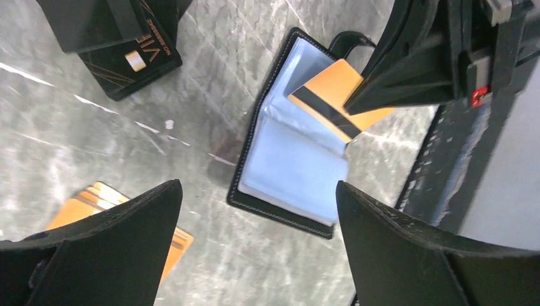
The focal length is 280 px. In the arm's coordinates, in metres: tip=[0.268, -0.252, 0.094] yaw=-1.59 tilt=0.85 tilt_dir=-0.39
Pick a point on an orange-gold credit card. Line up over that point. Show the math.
Orange-gold credit card: at (321, 95)
Where the gripper would land: (223, 164)
Gap right in the picture ≈ 0.074 m
Gap up in the picture ≈ 0.057 m
Picture right, in the arm's axes = (cos(yaw), sin(yaw)) = (cos(-1.59), sin(-1.59)) = (-0.019, -1.000)
Picture up, in the arm's axes = (-sin(yaw), cos(yaw)) = (1.000, -0.019)
Move = gap right × picture right + gap up × picture up = 0.074 × (-0.019, -1.000) + 0.057 × (1.000, -0.019) = (0.056, -0.075) m
Goal = tip + move = (0.268, -0.252) + (0.056, -0.075) = (0.324, -0.327) m
Length of the move = √(0.056² + (-0.075)²) = 0.094 m
Lined up before moving (within 0.02 m)? 0.094 ≥ 0.02, so no
